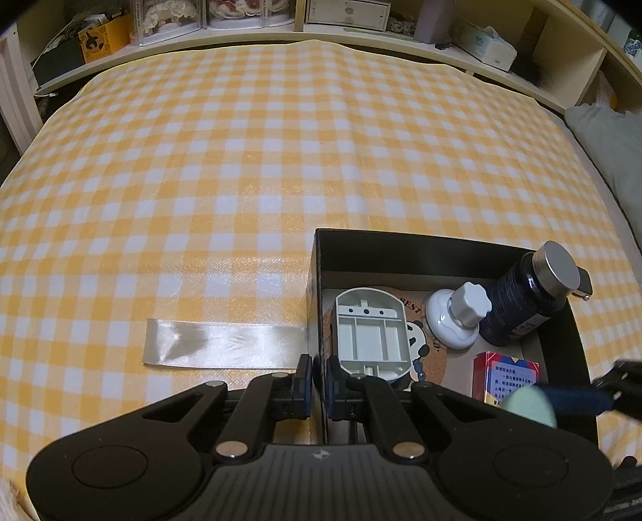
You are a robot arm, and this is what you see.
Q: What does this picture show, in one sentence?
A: A robot gripper is positioned over a checked tablecloth, next to a metallic strip and a black box of small household items.
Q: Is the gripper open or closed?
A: Nearly closed, with a small gap
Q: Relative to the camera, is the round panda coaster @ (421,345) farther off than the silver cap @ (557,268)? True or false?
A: True
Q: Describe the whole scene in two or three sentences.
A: A black gripper reaches over a table covered with a yellow and white checked cloth. On the cloth are a shiny metallic strip and an open black box holding a dark bottle with a silver cap, a white suction-cup-like piece with a knob, a pale plastic holder, a round panda coaster and a small colourful packet. Shelves with clear containers and other items run along the back.
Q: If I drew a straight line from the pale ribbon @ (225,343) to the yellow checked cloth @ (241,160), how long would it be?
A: Roughly 17.5 centimetres
